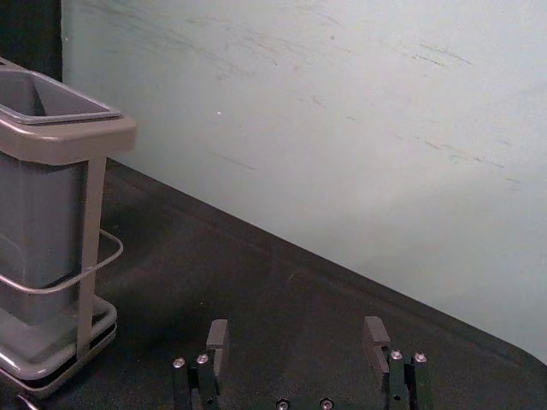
closest to cam between point (396, 190) and point (27, 361)? Answer in a sentence. Of point (27, 361) and point (396, 190), the one nearer the lens is point (27, 361).
closest to cam between point (126, 77) and point (481, 15)? Answer in a sentence. Of point (481, 15) and point (126, 77), the one nearer the lens is point (481, 15).
Find the depth of point (212, 120). Answer in a sentence. Point (212, 120) sits 72.7 cm from the camera.
